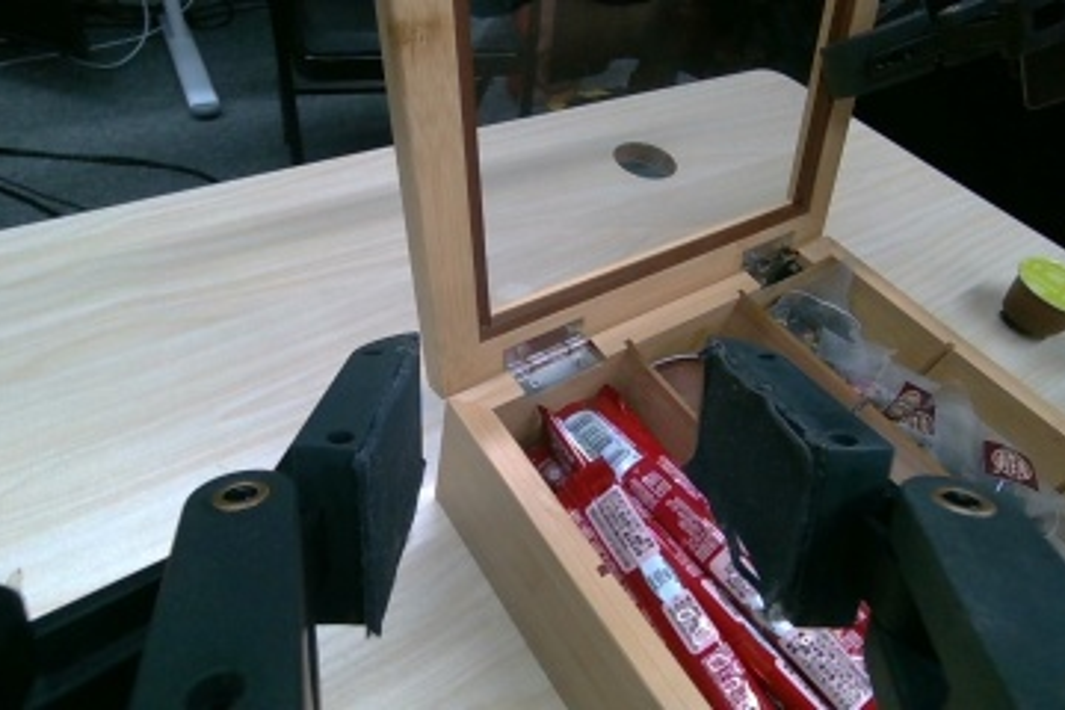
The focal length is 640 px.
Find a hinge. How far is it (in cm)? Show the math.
Pixel: (557, 353)
Edges: (541, 336), (564, 381)
Apparent size = √((564 - 541)² + (381 - 336)²) = 51 px
Real size ≈ 2.0 cm
Distance from the camera = focal length × real size / apparent size = 640 × 2.0 / 51 = 25.1 cm
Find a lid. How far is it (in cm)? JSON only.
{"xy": [590, 208], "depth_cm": 24.7}
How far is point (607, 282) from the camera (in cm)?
26.1
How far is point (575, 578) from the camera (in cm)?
19.5
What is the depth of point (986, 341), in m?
0.410
